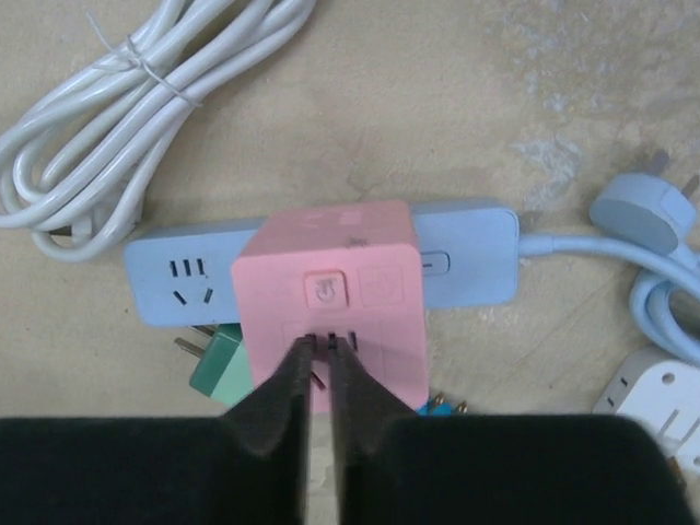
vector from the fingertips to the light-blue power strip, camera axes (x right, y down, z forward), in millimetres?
(-65, -30, 63)
